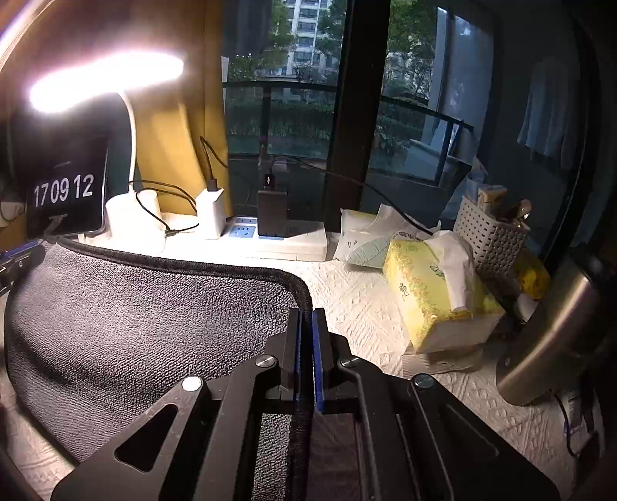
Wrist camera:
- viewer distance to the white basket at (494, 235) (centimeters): 24.2
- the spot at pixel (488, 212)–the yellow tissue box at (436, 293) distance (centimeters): 17.3
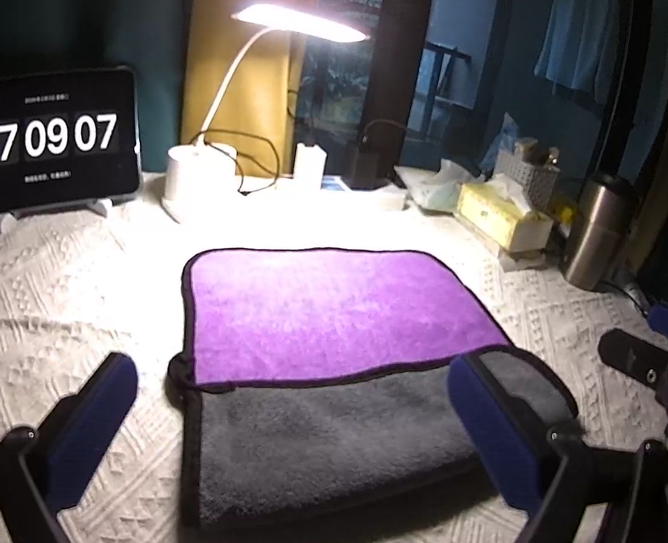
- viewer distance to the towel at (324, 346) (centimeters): 30.1
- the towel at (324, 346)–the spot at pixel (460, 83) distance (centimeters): 246.5
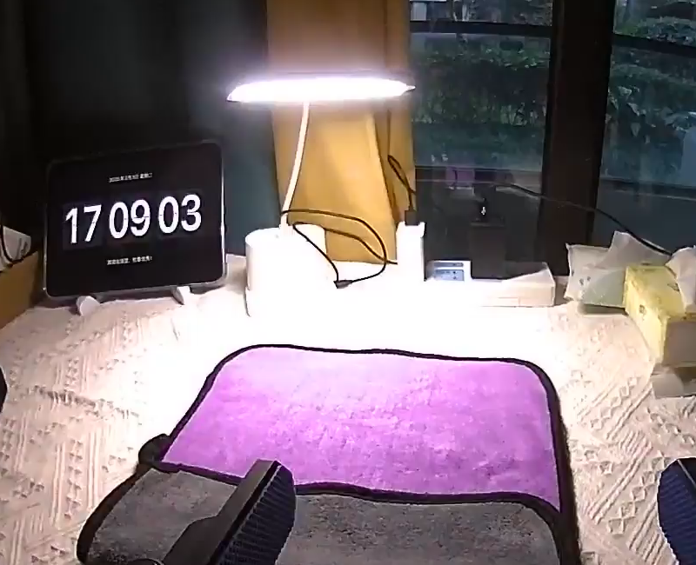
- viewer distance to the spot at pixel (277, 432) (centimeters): 40.5
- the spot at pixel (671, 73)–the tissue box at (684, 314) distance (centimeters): 223.1
